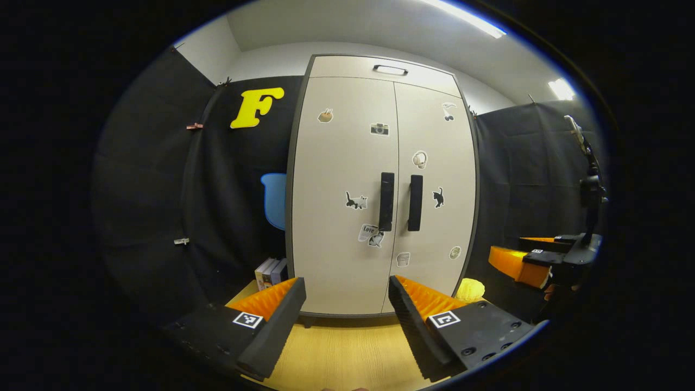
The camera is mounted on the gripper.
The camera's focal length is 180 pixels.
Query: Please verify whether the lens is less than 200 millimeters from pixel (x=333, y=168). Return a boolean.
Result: False
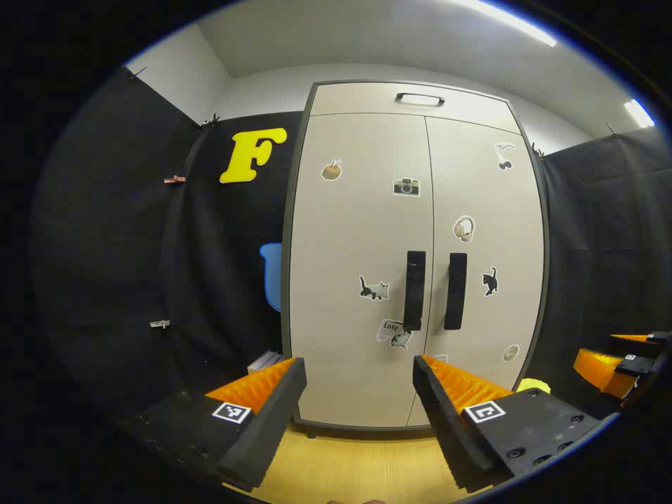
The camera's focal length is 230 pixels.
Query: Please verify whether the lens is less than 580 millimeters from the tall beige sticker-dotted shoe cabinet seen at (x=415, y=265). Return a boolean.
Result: True
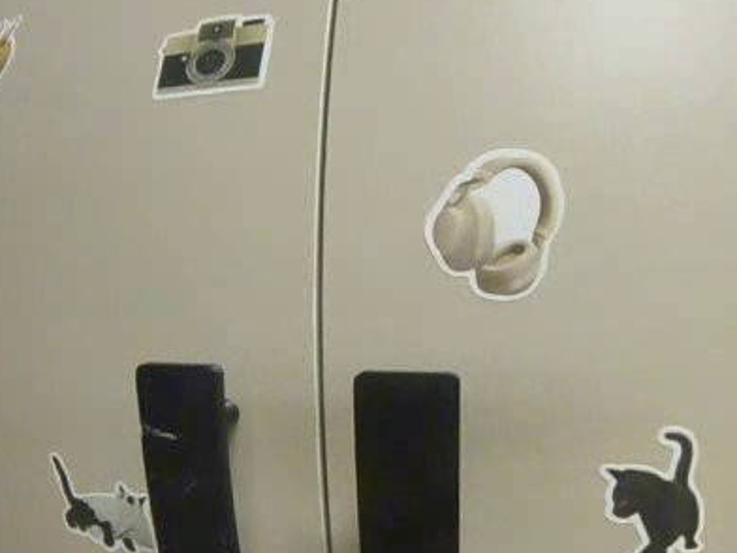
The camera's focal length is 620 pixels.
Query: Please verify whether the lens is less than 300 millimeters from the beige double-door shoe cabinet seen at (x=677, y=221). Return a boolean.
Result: True
